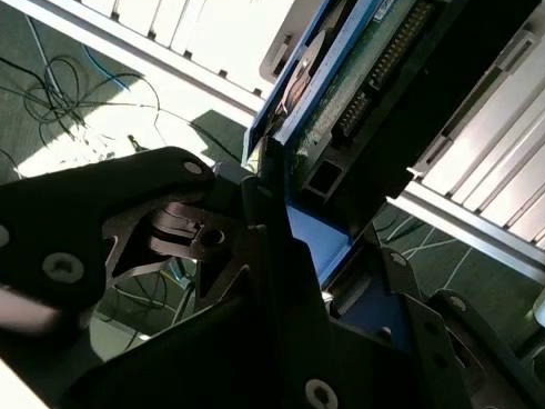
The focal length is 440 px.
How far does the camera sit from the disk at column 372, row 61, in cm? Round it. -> around 12cm
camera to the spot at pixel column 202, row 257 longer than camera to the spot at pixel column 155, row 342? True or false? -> true
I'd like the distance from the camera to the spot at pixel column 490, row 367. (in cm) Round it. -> around 11cm
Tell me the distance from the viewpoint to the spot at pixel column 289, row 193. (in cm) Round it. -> around 13cm
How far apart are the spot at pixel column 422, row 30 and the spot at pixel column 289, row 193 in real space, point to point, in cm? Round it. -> around 6cm
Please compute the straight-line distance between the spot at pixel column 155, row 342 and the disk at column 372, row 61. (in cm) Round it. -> around 9cm
